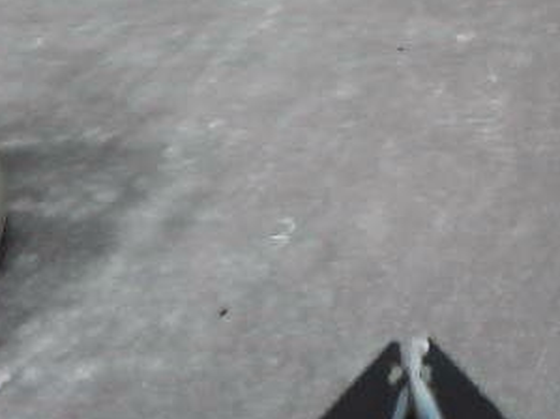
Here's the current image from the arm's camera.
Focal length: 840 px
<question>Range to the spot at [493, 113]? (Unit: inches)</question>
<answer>16.4 inches</answer>
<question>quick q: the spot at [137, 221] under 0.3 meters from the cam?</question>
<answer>no</answer>
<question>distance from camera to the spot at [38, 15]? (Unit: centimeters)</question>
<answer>71.9 centimeters</answer>
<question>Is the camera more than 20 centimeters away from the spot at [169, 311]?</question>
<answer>yes</answer>
